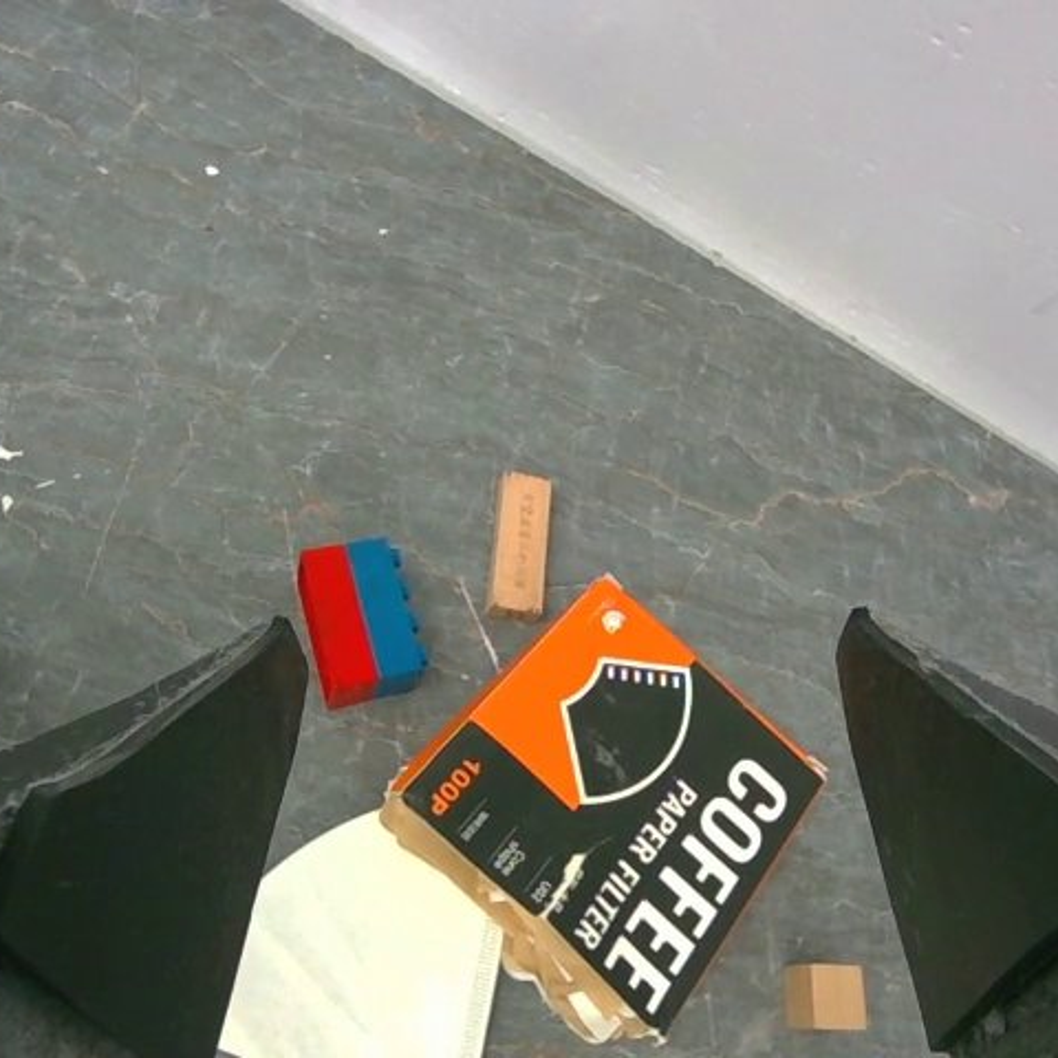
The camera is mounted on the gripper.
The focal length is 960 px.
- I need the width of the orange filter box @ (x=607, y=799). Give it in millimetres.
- about 133 millimetres
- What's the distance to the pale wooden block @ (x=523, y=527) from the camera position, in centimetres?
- about 46.9 centimetres
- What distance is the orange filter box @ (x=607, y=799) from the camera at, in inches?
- about 14.9 inches
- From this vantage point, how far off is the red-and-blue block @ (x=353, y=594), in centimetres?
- about 40.9 centimetres
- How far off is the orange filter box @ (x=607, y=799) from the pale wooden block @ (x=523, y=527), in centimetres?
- about 14.6 centimetres
